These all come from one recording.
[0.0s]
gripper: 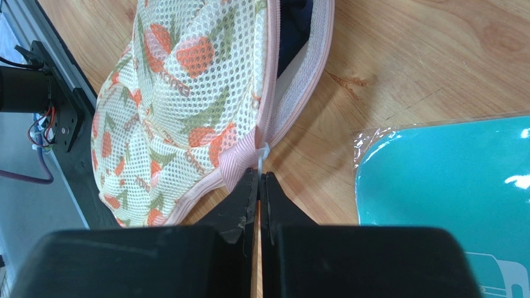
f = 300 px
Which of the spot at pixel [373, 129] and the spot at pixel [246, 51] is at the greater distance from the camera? The spot at pixel [373, 129]
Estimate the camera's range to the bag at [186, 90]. 0.16 metres
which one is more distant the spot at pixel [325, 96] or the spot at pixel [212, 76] The spot at pixel [325, 96]
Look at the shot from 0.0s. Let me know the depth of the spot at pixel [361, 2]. 0.17 metres
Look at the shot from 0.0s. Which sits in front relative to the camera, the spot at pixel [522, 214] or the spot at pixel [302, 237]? The spot at pixel [302, 237]
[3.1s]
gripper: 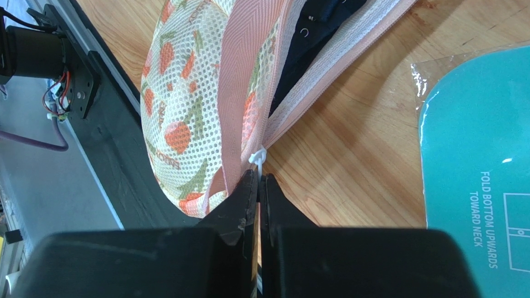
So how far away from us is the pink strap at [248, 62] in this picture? 0.13 metres
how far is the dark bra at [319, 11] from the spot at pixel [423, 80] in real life 0.07 metres
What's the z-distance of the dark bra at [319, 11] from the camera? 0.16 metres
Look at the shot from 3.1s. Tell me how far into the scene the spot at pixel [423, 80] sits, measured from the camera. 0.16 metres
